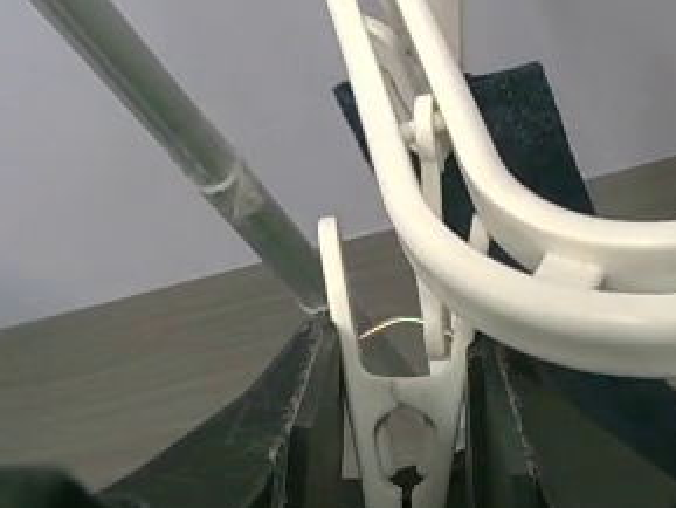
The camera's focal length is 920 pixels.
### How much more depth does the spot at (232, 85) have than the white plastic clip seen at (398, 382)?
0.526 metres.

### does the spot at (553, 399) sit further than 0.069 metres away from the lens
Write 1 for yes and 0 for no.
1

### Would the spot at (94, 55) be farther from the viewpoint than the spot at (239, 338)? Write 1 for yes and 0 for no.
0

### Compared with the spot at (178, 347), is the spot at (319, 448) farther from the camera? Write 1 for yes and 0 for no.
0

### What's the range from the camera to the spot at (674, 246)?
0.114 metres.

